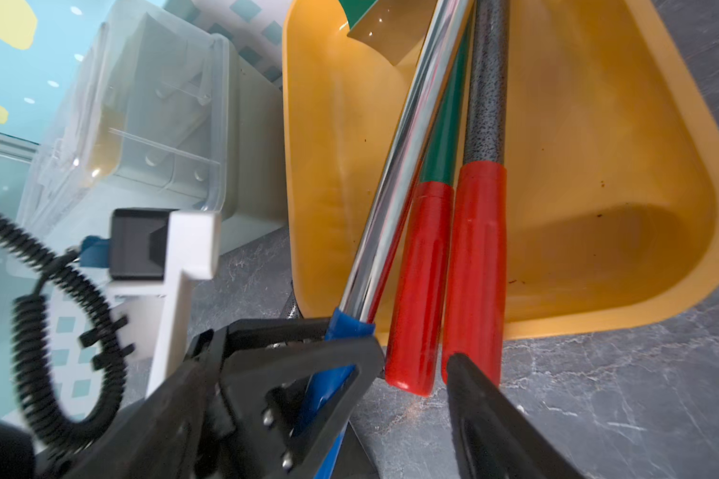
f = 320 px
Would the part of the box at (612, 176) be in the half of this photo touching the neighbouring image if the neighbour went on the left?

No

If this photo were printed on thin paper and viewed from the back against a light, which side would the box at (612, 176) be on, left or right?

Left

